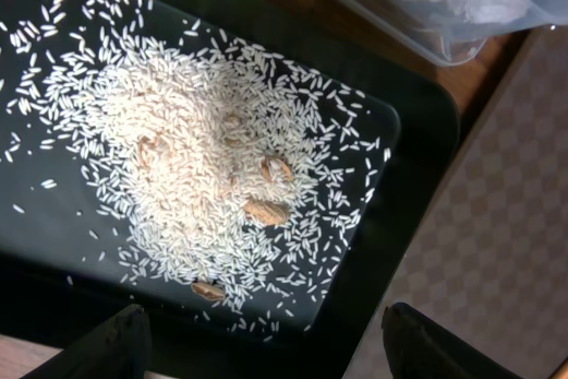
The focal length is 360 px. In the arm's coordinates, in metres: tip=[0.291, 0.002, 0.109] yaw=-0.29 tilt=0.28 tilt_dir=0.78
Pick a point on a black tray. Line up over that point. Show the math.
Black tray: pixel (5, 295)
Spot straight below the gripper: (235, 215)
Error right in the picture: about -0.122 m
Error up in the picture: about -0.038 m
Picture right, in the arm's axes = (cos(yaw), sin(yaw)) = (cos(-0.29), sin(-0.29)) = (0.958, -0.286)
Picture up, in the arm's axes = (-sin(yaw), cos(yaw)) = (0.286, 0.958)
Move = error right * picture right + error up * picture up = -0.122 * (0.958, -0.286) + (-0.038) * (0.286, 0.958) = (-0.128, -0.002) m
Target = tip + move = (0.291, 0.002) + (-0.128, -0.002) = (0.163, 0.000) m
Length of the move = sqrt((-0.128)^2 + (-0.002)^2) = 0.128 m
Lined up before the move (within 0.02 m)? 0.128 >= 0.02, so no
